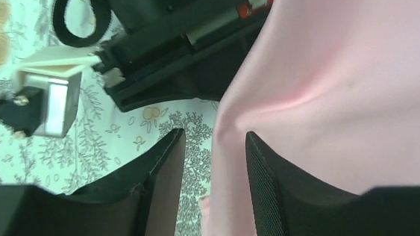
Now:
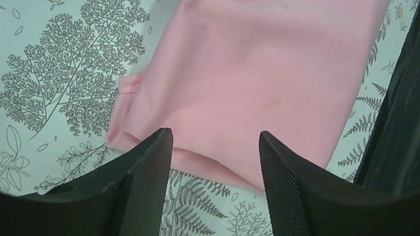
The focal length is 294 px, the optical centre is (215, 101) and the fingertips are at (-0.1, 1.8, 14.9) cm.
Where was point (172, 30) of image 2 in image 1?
[214, 158]
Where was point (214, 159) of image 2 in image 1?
out of view
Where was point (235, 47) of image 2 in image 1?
[292, 154]
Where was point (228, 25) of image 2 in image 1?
[278, 134]
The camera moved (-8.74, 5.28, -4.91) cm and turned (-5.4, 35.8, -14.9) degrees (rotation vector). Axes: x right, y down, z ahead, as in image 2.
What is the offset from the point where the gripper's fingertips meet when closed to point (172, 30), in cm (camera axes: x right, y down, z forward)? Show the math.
Match in image 1: (214, 158)
Lens distortion: small
With the camera's turn undone = (214, 158) rotated by (5.4, -35.8, 14.9) degrees = (-11, 109)
Shift in x = -11 - 172 = -183 px
Pixels from centre = -11 - 215 = -226 px
Depth = (focal length * move right - pixels from centre * move ahead) / shift = (294 * (-8.74) - (-226) * (-4.91)) / (-183) = (-2569.56 - 1109.66) / (-183) = -3679.22 / (-183) = 20.1 cm
Right of the camera = (x - centre x) * depth / focal length = (172 - 215) * 20.1 / 294 = -2.9 cm
Down from the camera = (y - centre y) * depth / focal length = (30 - 101) * 20.1 / 294 = -4.9 cm
From the fingertips = (right, down, depth) - fingertips = (-2.9, -4.9, 20.1) - (-0.1, 1.8, 14.9) = (-2.8, -6.7, 5.2) cm
Between the fingers? no
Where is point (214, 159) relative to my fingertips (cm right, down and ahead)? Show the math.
Match in image 1: out of view, so can't triangulate
Depth: about 23.7 cm
Right of the camera = (x - centre x) * depth / focal length = (214 - 215) * 23.7 / 294 = -0.1 cm
Down from the camera = (y - centre y) * depth / focal length = (159 - 101) * 23.7 / 294 = 4.7 cm
From the fingertips = (right, down, depth) - fingertips = (-0.1, 4.7, 23.7) - (-0.1, 1.8, 14.9) = (0.0, 2.9, 8.8) cm
Between the fingers? no
